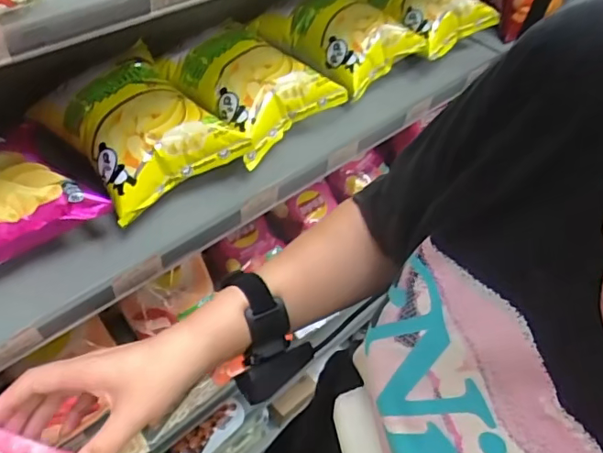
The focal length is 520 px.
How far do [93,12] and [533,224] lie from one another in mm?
340

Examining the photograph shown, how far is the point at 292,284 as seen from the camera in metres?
0.462

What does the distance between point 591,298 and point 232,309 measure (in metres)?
0.264

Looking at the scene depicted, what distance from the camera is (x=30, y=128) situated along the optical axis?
62.1cm

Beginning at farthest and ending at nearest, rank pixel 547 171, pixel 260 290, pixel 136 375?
1. pixel 260 290
2. pixel 136 375
3. pixel 547 171

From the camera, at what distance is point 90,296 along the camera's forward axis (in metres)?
0.506

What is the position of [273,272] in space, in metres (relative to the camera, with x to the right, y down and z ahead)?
(-0.025, 0.041, 0.460)

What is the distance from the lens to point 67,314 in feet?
1.630

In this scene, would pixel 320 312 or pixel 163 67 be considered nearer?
pixel 320 312

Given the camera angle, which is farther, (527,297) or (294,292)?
(294,292)

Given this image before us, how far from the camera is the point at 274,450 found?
2.800 ft

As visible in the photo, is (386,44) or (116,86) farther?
(386,44)

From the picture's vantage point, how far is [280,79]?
2.085ft

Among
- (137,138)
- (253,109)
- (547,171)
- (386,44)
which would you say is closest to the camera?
(547,171)

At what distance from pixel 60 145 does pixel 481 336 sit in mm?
534

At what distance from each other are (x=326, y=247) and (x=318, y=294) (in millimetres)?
43

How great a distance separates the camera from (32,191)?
0.482 meters

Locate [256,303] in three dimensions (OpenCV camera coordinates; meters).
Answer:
(-0.038, 0.065, 0.436)

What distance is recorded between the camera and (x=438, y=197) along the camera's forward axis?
323 millimetres

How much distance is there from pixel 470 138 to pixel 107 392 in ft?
1.006

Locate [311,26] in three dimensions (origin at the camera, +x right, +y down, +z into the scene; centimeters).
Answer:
(1.4, -28.6, 74.4)

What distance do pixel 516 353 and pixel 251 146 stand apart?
1.313 feet

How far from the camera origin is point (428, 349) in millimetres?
318
